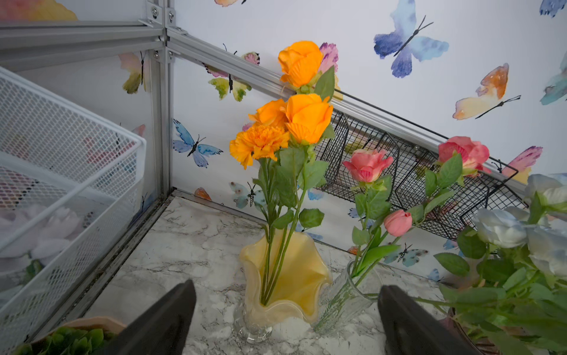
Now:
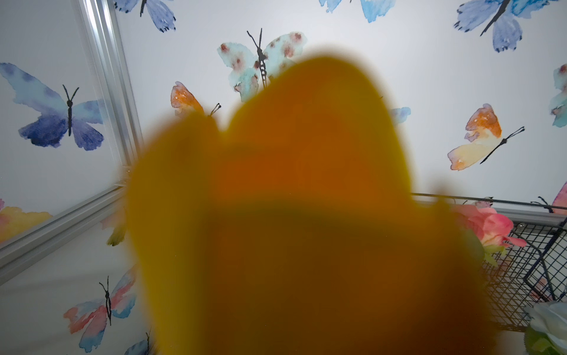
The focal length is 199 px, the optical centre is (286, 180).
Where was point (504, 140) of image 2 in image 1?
[501, 103]
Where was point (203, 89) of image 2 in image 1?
out of view
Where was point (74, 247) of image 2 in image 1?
[93, 73]
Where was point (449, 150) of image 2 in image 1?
[459, 98]
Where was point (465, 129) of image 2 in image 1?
[480, 82]
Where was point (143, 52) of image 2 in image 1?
out of view
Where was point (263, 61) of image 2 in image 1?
out of view
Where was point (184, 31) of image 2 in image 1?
out of view
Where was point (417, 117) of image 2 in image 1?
[450, 56]
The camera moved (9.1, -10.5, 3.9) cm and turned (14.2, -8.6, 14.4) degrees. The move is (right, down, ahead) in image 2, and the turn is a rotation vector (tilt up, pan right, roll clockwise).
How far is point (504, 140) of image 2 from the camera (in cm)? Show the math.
In image 1: (501, 103)
Lens distortion: small
With the camera's turn undone = (501, 103) rotated by (-14.2, 8.6, -14.4) degrees = (525, 90)
Parallax in y = 90 - 140 = -50 px
Pixels from centre = 90 - 180 = -90 px
Depth = (focal length · move down - pixels from centre · move ahead) / parallax = (199 · (-10.5) - (-90) · 3.9) / (-50) = (-2089.5 - (-351)) / (-50) = -1738.5 / (-50) = 34.8 cm
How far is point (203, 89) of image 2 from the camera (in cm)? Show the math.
In image 1: out of view, so can't triangulate
Depth by eye ≈ 36.7 cm
